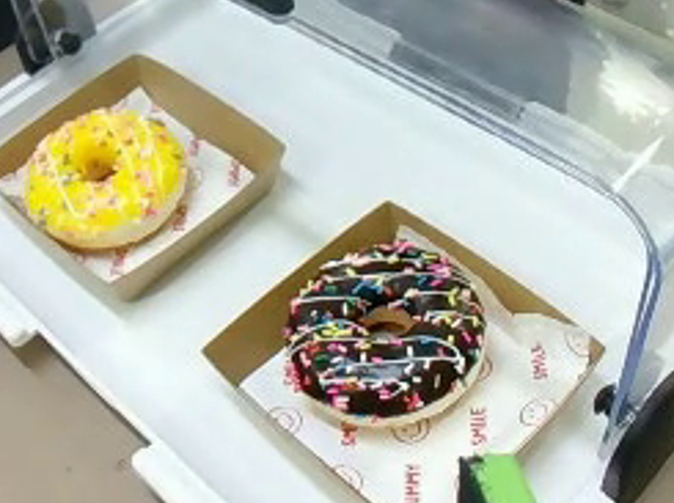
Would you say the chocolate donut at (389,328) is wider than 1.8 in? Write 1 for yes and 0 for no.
1
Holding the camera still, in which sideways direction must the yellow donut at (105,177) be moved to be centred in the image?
right
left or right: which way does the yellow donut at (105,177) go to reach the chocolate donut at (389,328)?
right
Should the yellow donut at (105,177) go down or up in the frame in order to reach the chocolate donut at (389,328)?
down
